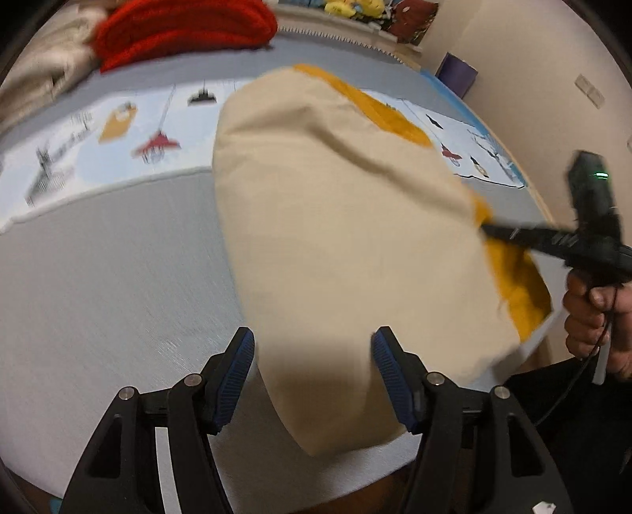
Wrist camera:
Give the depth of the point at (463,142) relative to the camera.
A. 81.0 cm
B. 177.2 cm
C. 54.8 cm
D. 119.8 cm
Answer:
C
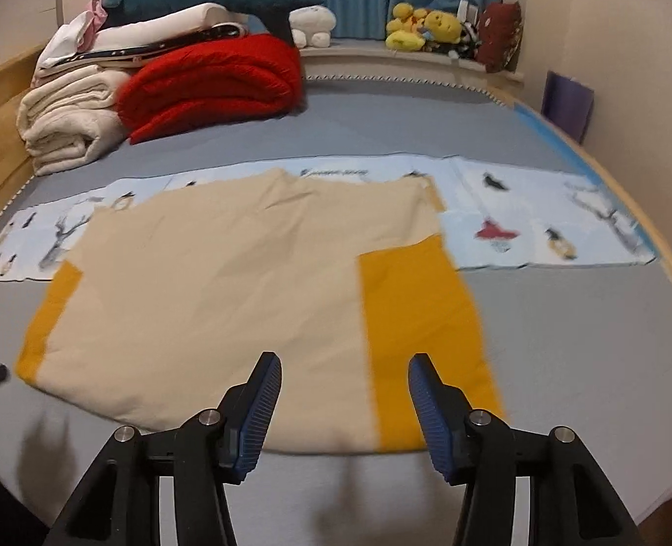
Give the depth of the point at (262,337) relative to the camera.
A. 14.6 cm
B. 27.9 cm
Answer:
B
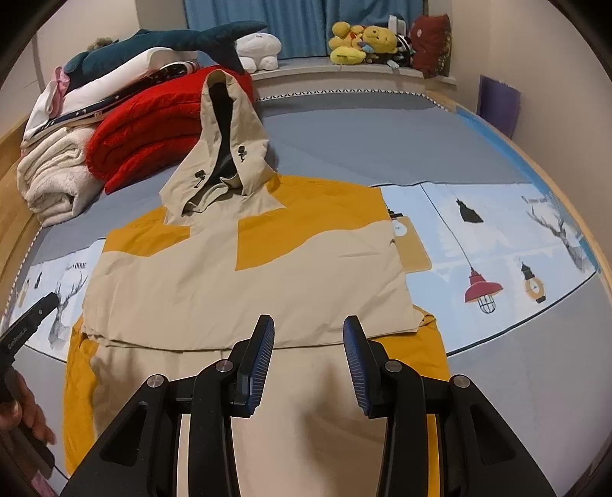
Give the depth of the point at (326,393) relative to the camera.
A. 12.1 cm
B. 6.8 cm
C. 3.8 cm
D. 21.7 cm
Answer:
D
